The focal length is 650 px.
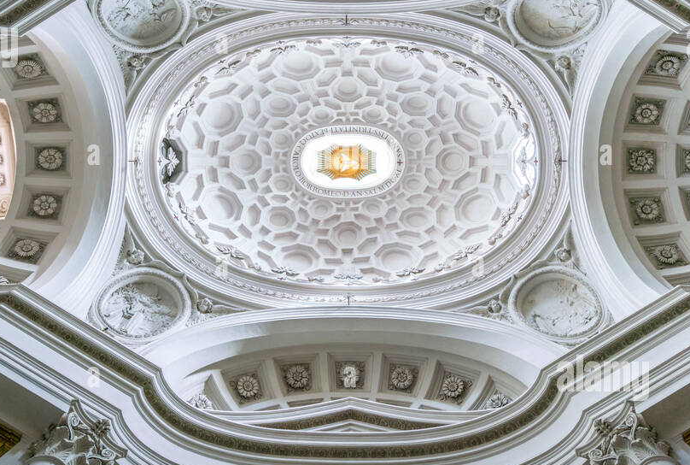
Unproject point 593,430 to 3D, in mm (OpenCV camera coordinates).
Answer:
(5109, 4052, 13682)

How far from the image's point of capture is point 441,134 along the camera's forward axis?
1024 inches

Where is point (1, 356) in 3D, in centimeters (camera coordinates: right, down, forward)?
(-665, 239, 1290)

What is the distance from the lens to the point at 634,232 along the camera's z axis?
1942 cm

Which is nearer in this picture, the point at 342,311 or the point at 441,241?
the point at 342,311

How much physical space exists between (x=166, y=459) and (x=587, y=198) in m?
13.4

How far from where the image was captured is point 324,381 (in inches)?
843

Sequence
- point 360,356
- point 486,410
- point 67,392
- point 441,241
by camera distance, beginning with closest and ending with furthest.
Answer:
point 67,392
point 486,410
point 360,356
point 441,241

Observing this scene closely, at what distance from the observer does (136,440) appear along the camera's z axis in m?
14.1

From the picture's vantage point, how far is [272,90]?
82.7 ft

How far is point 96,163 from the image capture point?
62.4ft

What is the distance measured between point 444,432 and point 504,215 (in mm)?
9339

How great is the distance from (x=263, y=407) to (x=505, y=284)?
850cm

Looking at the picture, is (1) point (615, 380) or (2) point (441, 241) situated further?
(2) point (441, 241)

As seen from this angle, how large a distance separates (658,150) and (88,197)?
55.8ft

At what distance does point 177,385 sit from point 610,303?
1240 cm

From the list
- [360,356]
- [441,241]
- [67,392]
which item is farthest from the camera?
[441,241]

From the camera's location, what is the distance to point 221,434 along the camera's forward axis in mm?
15664

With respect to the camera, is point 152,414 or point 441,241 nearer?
point 152,414

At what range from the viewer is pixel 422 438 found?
1574 centimetres

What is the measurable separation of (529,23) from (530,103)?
7.94ft

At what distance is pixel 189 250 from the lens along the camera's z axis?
21.3 metres

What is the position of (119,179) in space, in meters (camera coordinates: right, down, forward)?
(-6.67, -1.59, 19.35)
